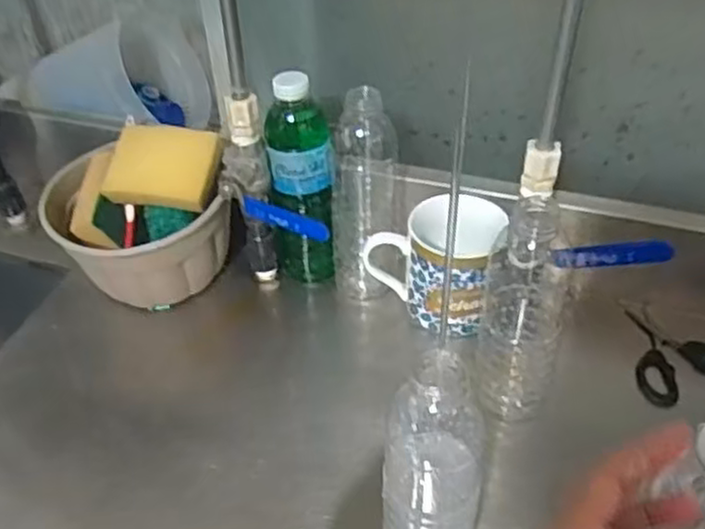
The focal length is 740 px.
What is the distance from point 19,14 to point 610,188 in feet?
2.412

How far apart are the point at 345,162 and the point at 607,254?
0.781ft

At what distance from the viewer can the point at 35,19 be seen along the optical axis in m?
0.916

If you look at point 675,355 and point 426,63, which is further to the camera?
point 426,63

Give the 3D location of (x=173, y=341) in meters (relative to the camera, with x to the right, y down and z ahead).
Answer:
(-0.186, 0.080, 0.763)

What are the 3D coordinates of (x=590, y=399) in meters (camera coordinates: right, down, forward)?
(0.207, 0.117, 0.647)

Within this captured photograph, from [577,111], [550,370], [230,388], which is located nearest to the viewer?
[550,370]

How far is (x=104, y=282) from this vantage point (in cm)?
70.6

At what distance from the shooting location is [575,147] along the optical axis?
73.2 centimetres

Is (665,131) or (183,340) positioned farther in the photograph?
(183,340)

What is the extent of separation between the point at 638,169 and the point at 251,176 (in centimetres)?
37.2

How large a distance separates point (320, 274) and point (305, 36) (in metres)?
0.244

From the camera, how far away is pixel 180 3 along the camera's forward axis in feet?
2.689

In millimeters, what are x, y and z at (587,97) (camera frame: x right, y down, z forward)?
(220, -156, 693)

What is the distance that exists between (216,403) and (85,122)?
1.118ft

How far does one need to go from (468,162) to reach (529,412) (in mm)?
278

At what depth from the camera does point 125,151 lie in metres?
0.717

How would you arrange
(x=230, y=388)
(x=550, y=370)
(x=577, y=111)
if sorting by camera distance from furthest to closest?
1. (x=230, y=388)
2. (x=577, y=111)
3. (x=550, y=370)

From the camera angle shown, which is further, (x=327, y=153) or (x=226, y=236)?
(x=226, y=236)

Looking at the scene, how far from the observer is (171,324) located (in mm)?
758

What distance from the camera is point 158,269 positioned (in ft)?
2.255

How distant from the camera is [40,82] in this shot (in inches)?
31.32

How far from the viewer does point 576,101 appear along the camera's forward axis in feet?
2.296
